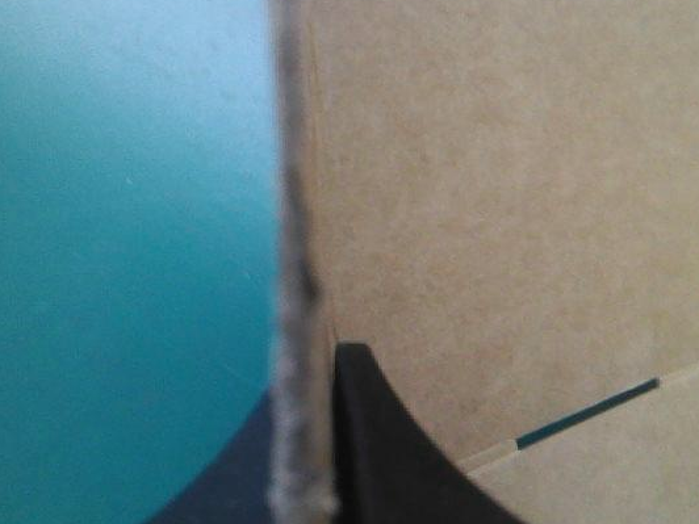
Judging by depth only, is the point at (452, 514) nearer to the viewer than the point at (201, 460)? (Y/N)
Y
